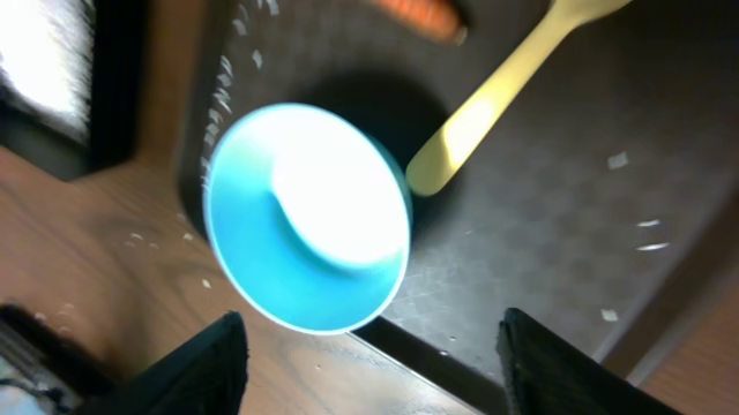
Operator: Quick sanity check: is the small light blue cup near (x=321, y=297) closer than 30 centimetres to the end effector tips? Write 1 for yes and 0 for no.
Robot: 1
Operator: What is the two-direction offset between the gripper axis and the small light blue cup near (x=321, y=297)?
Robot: left: 2.7 centimetres; down: 7.1 centimetres
